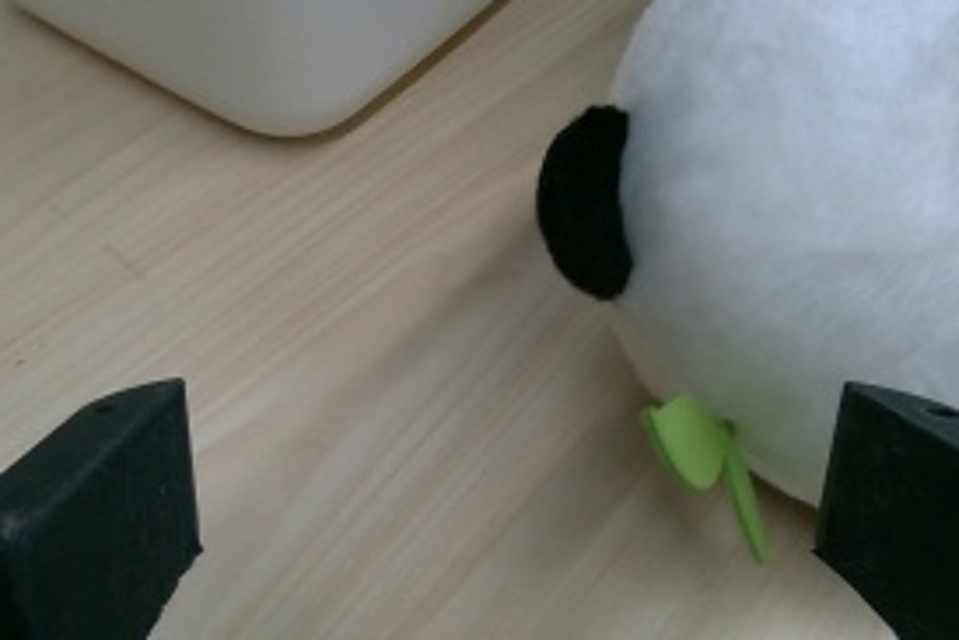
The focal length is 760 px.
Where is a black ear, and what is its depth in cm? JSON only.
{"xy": [579, 201], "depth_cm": 15.1}
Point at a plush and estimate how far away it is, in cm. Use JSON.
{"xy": [859, 201], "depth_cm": 12.5}
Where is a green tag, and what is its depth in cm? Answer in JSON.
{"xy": [694, 445], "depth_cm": 14.8}
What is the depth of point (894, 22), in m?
0.132
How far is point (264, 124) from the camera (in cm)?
24.5
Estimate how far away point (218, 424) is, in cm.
20.2
